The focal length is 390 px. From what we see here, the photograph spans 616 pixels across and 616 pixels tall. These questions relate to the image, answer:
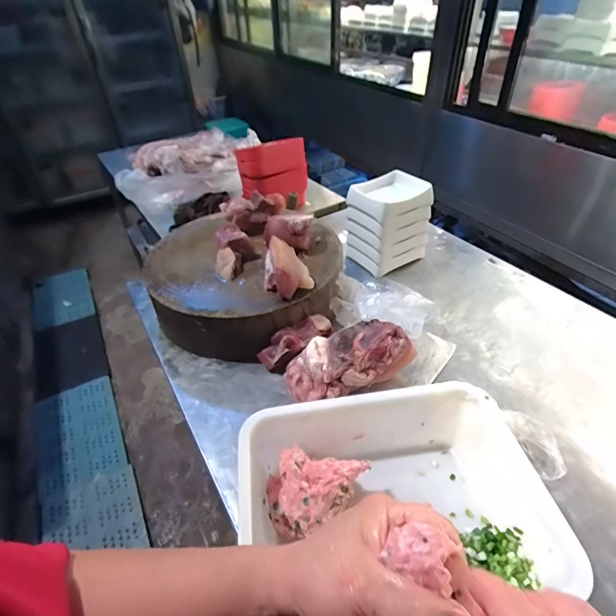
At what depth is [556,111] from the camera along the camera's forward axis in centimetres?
142.9

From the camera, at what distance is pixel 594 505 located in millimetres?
503

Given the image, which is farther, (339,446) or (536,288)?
(536,288)

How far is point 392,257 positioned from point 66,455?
1364 millimetres

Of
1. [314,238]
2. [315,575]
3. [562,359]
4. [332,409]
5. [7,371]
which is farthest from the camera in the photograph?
[7,371]

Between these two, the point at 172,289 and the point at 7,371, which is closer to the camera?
the point at 172,289

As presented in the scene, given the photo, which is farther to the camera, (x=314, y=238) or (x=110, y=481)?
(x=110, y=481)

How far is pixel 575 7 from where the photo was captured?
123.7 cm

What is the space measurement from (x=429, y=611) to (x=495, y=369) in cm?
55.7

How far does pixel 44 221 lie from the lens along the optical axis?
2.427 meters

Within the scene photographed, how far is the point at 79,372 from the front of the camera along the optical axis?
1736 mm

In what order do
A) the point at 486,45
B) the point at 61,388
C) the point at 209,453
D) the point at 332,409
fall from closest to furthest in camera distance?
the point at 332,409, the point at 209,453, the point at 486,45, the point at 61,388

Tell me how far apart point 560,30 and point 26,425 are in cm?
234.7

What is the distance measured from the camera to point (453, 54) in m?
1.343

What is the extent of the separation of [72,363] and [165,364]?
1316mm

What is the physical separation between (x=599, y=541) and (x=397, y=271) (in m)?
0.583

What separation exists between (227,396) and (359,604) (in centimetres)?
50.2

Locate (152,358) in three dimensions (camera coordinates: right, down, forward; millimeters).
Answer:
(-696, 226, 1759)

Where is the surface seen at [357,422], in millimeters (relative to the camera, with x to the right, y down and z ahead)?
(68, 157, 538)

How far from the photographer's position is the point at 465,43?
1315 mm

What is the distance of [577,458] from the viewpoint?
21.50 inches

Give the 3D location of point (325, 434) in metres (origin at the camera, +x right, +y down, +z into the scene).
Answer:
(0.024, 0.175, 0.543)

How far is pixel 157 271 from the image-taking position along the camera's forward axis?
774 millimetres
